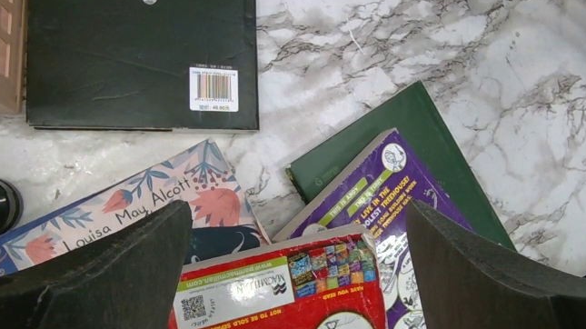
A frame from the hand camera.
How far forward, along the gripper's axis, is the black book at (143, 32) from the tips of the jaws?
About 16 centimetres.
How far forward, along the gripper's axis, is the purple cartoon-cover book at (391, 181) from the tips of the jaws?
About 10 centimetres.
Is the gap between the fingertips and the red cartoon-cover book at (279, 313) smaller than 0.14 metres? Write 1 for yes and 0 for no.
1
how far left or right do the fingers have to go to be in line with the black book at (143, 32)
Just about 11 centimetres to the left.
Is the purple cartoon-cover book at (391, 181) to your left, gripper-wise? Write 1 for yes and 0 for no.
0
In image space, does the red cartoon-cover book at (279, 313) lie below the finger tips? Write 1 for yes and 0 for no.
1.
